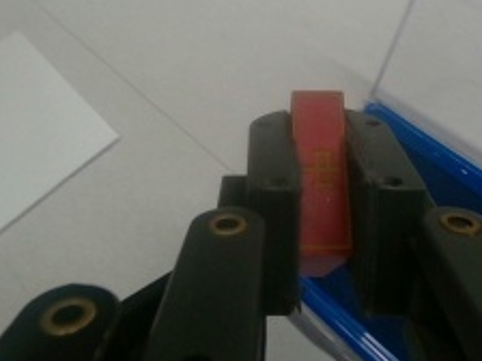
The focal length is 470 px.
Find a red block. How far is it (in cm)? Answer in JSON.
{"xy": [319, 119], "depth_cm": 10.0}
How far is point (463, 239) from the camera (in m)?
0.067
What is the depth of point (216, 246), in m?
0.066
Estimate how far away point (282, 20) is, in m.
0.253
